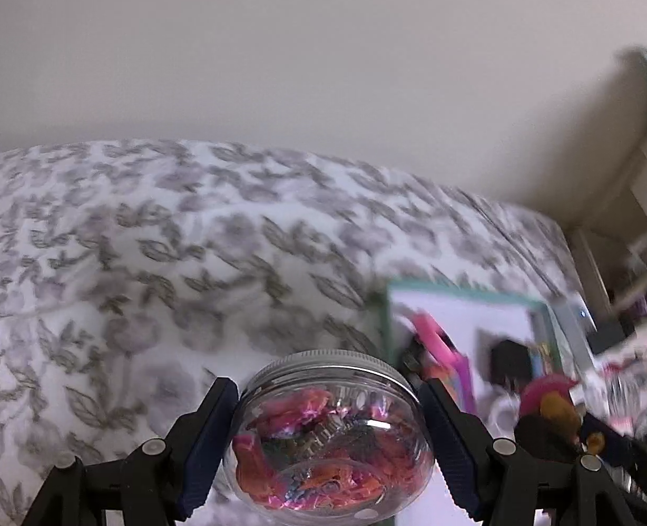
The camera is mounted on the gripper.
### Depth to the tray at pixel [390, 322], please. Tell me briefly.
Looks like 30.0 centimetres.

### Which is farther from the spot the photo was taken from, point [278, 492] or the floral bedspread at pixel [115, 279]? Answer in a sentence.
My answer is the floral bedspread at pixel [115, 279].

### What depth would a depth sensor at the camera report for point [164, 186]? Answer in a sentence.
Point [164, 186] sits about 40.3 centimetres away.

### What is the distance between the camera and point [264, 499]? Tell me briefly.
8.1 centimetres or so.

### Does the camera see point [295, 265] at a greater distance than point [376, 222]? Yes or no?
no

